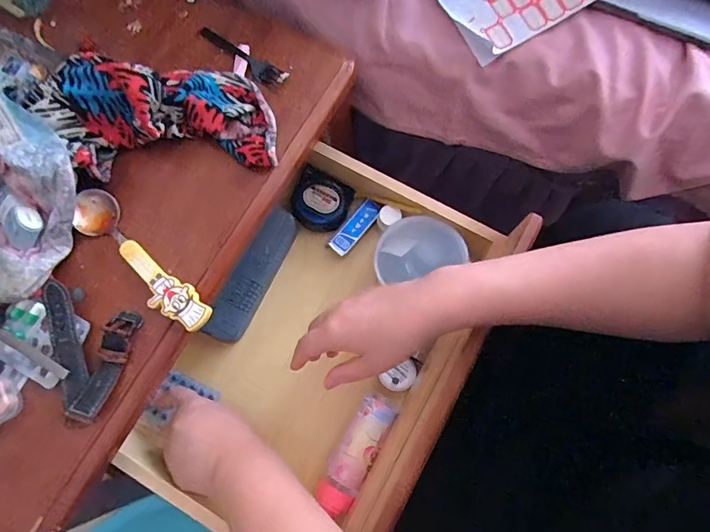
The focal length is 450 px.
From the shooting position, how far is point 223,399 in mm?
486

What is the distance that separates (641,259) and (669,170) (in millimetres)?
217

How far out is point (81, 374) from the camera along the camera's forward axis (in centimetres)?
34.5

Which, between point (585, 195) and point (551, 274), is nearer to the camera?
point (551, 274)

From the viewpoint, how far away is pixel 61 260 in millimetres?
372

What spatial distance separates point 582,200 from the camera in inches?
23.21

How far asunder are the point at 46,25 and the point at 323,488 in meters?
0.54

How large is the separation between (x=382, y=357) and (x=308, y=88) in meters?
0.25

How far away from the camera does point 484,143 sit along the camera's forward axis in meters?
0.53

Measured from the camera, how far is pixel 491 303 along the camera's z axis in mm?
325

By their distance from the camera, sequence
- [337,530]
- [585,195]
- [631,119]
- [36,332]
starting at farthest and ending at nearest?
[585,195], [631,119], [36,332], [337,530]

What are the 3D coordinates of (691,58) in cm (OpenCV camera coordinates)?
(32.7, -20.2, 43.3)

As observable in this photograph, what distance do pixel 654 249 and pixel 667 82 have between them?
23.2 centimetres

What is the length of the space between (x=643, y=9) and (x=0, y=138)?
0.58 metres

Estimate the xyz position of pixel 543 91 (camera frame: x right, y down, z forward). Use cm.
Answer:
(19.4, -18.0, 45.9)

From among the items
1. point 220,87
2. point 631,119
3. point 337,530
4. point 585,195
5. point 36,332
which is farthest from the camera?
point 585,195

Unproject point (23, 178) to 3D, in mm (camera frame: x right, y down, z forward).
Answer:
(-254, -67, 342)

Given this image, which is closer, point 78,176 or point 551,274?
point 551,274

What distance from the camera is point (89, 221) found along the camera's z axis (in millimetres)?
380

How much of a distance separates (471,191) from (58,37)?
51.4 cm

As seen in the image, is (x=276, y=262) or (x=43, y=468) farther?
(x=276, y=262)

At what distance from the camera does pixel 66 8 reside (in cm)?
44.9

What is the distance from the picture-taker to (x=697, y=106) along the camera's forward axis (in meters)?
0.41
